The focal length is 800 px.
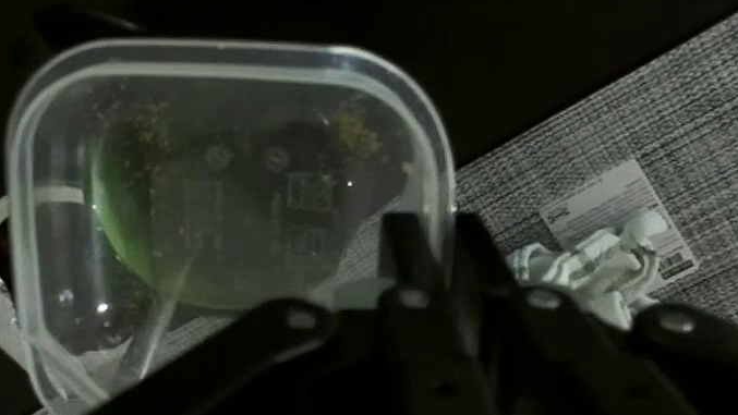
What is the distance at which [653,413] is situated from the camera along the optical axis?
0.322 ft

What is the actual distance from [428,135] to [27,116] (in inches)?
3.46

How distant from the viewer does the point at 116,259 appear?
7.90 inches

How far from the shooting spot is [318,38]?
0.330 m

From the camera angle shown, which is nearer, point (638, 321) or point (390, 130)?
point (638, 321)

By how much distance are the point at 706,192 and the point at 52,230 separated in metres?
0.273

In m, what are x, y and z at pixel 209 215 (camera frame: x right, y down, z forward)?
(-0.041, 0.002, 0.200)

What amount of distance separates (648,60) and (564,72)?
32mm

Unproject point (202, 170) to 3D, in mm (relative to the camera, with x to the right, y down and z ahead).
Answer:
(-42, -9, 195)

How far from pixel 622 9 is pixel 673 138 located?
59mm

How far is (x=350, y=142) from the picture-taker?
0.189 meters

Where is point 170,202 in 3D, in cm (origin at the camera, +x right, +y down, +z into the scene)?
(-5.0, -0.1, 19.9)

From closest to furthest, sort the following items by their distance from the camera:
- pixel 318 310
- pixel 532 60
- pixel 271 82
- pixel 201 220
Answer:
pixel 318 310, pixel 271 82, pixel 201 220, pixel 532 60

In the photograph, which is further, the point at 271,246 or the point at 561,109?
the point at 561,109

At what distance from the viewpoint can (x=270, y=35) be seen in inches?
12.99

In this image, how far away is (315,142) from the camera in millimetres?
191

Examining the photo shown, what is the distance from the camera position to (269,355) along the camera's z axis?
11.1 cm

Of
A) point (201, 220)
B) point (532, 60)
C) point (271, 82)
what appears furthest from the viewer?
point (532, 60)

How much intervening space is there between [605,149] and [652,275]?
5.6cm

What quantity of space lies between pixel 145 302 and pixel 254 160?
0.159 ft

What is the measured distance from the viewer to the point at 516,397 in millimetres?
130

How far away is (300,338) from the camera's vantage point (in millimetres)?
115
